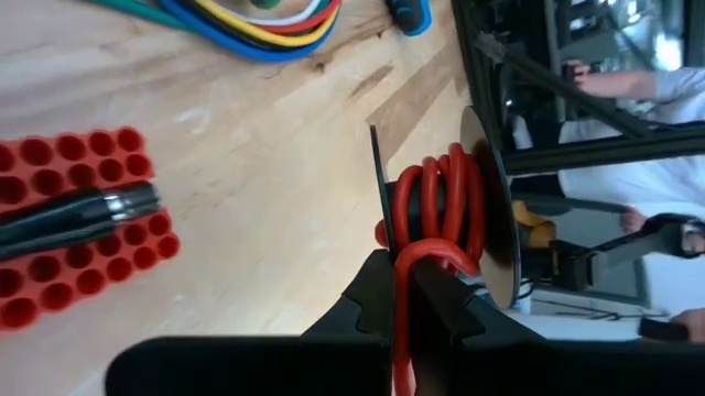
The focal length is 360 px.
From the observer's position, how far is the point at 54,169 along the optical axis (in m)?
0.09

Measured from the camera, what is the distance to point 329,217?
0.23 m

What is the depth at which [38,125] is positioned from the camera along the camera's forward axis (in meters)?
0.10

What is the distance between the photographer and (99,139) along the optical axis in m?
0.10

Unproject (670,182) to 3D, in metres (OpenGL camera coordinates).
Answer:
(0.990, 0.062, -1.111)

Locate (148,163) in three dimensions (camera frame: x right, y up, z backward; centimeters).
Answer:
(-6.7, 1.2, -11.4)

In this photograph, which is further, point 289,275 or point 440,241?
point 289,275

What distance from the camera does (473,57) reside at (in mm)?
553

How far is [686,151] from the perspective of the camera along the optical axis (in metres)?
0.50

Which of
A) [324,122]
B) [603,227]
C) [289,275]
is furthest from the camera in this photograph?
[603,227]

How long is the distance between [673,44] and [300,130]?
365.0 cm

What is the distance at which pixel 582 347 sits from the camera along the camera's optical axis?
0.109ft

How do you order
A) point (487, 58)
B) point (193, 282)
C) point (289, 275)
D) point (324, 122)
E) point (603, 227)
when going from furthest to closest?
point (603, 227) > point (487, 58) > point (324, 122) > point (289, 275) > point (193, 282)

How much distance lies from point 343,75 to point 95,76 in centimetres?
16.1

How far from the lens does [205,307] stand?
14.5 cm

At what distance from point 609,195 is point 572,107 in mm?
891

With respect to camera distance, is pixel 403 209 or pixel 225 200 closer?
pixel 403 209

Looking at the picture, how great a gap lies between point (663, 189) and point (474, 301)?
1.43 m

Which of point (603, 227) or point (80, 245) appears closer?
point (80, 245)

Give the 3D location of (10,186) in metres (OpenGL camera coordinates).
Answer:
(-0.084, 0.004, -0.086)

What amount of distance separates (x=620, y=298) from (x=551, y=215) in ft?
1.29

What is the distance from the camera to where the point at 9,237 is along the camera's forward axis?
0.08m
